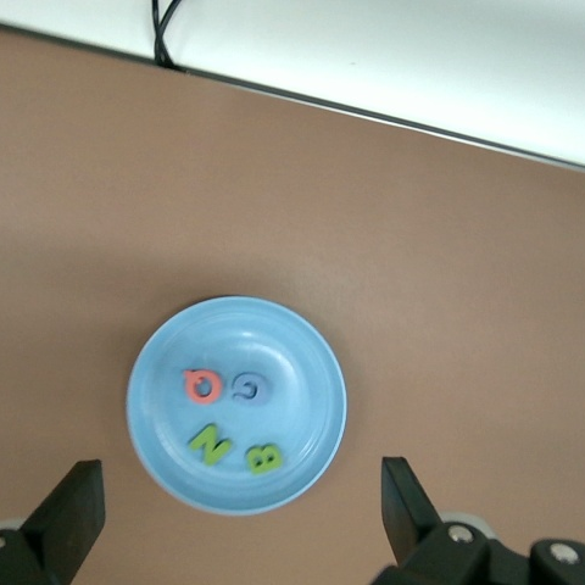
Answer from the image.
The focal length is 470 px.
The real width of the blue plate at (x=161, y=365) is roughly 7.9 inches.
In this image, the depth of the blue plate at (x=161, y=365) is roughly 17.2 inches.
